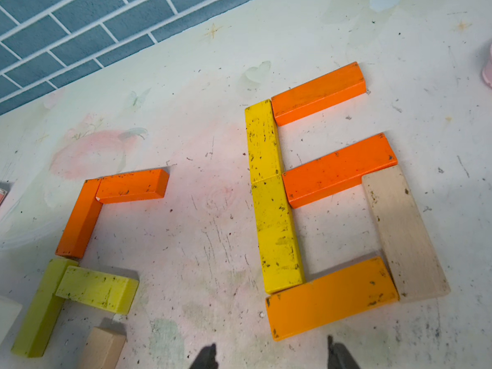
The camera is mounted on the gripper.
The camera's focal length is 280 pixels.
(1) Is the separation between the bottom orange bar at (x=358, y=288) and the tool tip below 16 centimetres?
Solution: yes
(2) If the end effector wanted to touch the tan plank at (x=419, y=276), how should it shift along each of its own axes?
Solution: 9.7 centimetres right; 3.3 centimetres down; 7.5 centimetres forward
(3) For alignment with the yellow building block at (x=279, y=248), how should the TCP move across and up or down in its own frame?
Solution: 1.0 centimetres right; 4.3 centimetres down
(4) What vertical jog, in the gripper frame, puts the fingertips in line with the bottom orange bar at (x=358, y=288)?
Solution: 4.6 centimetres down
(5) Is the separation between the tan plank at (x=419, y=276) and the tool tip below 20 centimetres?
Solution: yes
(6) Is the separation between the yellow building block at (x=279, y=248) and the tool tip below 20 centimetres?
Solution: yes
